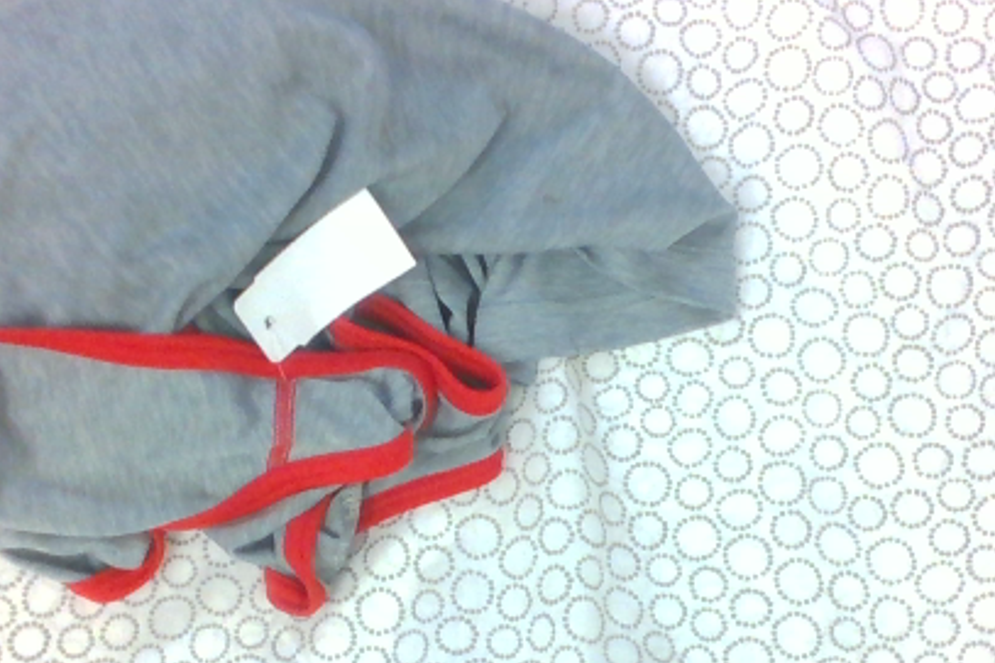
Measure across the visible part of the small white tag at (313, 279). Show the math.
Real span ~ 4.8 cm
Opposite edges: (245, 329), (390, 225)
Apparent span = sqrt((390 - 245)**2 + (329 - 225)**2) = 178 px
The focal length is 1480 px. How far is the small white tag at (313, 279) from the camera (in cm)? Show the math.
Depth = focal length * real span / apparent span = 1480 * 4.8 / 178 = 39.9 cm
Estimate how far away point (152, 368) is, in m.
0.390
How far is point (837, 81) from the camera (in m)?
0.445
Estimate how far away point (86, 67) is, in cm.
38.6
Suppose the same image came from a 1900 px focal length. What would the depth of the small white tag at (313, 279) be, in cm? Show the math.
Depth = focal length * real span / apparent span = 1900 * 4.8 / 178 = 51.2 cm
